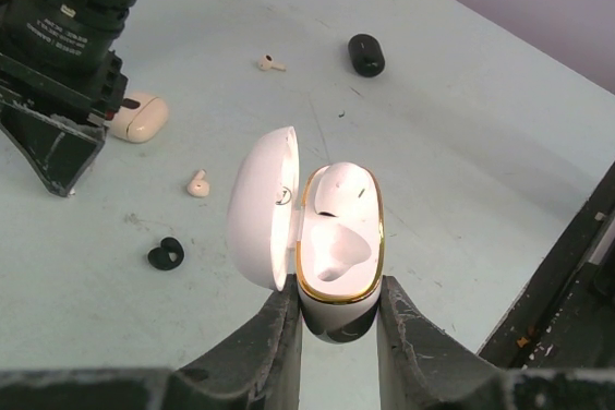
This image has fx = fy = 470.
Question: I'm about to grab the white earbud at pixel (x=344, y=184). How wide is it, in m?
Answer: approx. 0.014 m

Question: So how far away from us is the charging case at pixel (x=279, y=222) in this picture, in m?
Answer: approx. 0.114 m

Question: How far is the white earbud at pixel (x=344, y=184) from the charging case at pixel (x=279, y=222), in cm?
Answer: approx. 2.6 cm

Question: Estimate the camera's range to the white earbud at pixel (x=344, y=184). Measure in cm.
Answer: approx. 13.2 cm

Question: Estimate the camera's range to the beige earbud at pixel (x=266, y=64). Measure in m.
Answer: approx. 0.514 m

